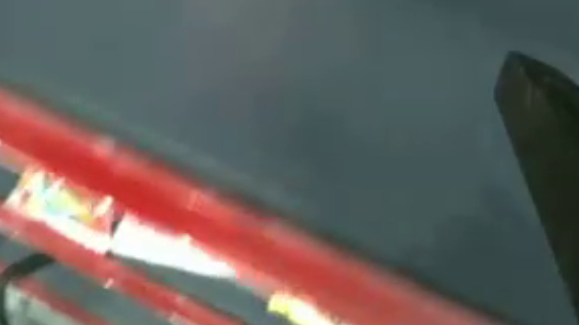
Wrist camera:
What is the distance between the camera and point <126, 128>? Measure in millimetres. The camera is 309 mm from point <126, 128>.
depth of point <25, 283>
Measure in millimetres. The camera is 1052 mm from point <25, 283>.
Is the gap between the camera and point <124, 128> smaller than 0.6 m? yes
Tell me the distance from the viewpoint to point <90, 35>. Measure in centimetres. Around 32.5 cm.
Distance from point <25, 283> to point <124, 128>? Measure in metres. About 0.847 m.
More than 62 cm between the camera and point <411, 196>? no
